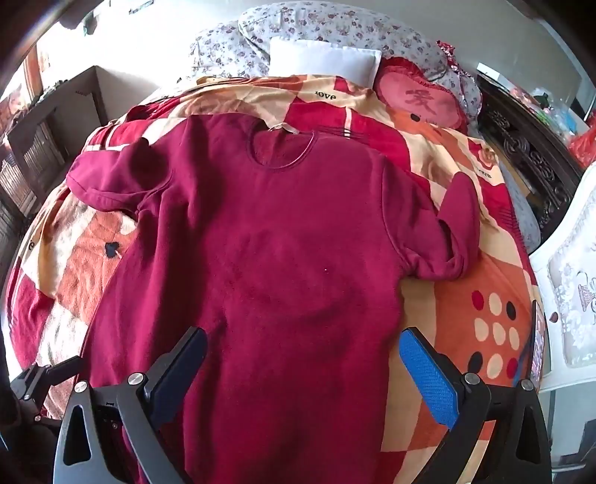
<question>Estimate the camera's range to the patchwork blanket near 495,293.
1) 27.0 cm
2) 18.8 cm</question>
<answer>1</answer>
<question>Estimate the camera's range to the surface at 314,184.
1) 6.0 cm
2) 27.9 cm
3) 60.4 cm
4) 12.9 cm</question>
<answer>2</answer>
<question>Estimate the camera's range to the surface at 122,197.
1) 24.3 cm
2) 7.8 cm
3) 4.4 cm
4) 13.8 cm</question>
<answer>1</answer>
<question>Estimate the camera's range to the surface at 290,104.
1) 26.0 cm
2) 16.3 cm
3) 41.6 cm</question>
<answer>3</answer>
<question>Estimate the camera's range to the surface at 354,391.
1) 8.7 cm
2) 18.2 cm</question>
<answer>2</answer>
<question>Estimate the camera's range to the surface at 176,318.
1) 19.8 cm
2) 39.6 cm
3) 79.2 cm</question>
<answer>1</answer>
